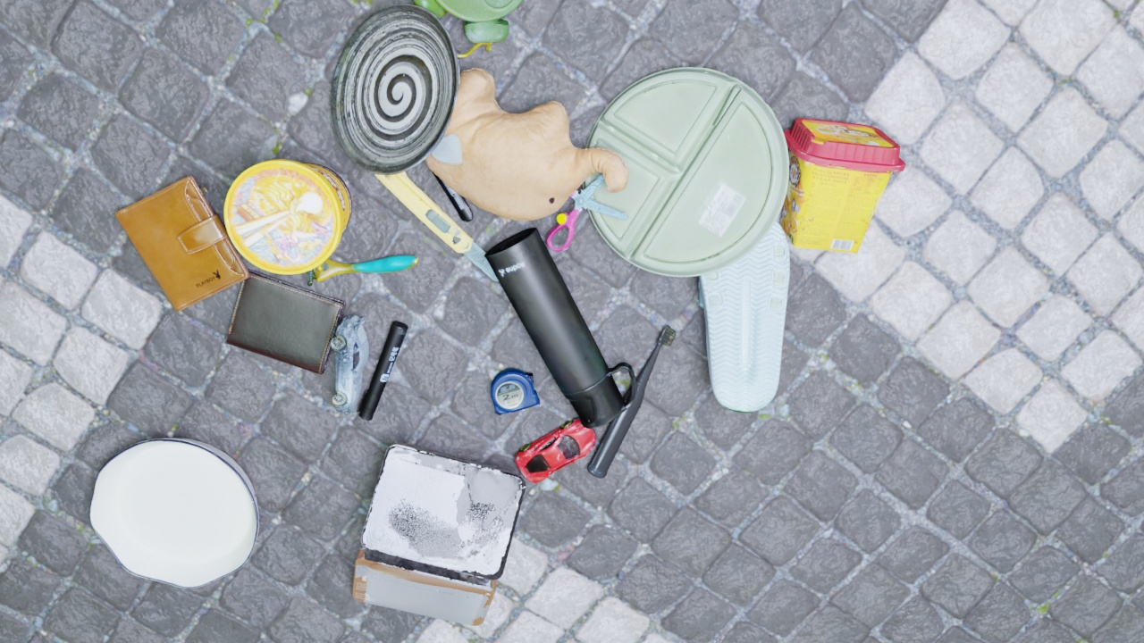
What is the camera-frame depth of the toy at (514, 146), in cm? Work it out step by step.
Edges: (452, 110), (626, 185)
Real size across the view ≈ 20.6 cm
Apparent size = √((626 − 452)² + (185 − 110)²) = 189 px
Focal length ≈ 820 px
Distance from the camera = focal length × real size ÷ apparent size = 820 × 20.6 ÷ 189 = 89.4 cm
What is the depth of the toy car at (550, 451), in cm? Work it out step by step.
Edges: (519, 471), (592, 429)
Real size across the view ≈ 10.6 cm
Apparent size = √((592 − 519)² + (471 − 429)²) = 84 px
Distance from the camera = focal length × real size ÷ apparent size = 820 × 10.6 ÷ 84 = 103.5 cm
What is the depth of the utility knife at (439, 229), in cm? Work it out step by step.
Edges: (389, 174), (497, 279)
Real size across the view ≈ 17.6 cm
Apparent size = √((497 − 389)² + (279 − 174)²) = 151 px
Distance from the camera = focal length × real size ÷ apparent size = 820 × 17.6 ÷ 151 = 95.6 cm
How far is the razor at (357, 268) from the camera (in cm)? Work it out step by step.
Edges: (309, 273), (416, 258)
Real size across the view ≈ 12.6 cm
Apparent size = √((416 − 309)² + (273 − 258)²) = 108 px
Distance from the camera = focal length × real size ÷ apparent size = 820 × 12.6 ÷ 108 = 95.7 cm
